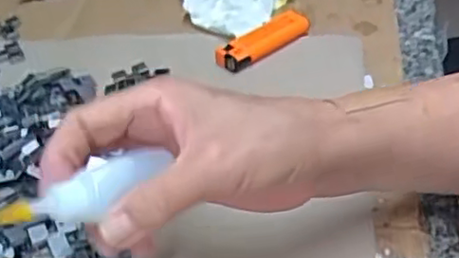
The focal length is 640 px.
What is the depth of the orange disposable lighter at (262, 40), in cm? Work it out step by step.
Edges: (218, 65), (306, 16)
True size ≈ 7.8 cm
Size in pixels = √((306 - 218)² + (65 - 16)²) = 101 px
Distance from the camera = focal length × true size / size in pixels = 640 × 7.8 / 101 = 49.4 cm
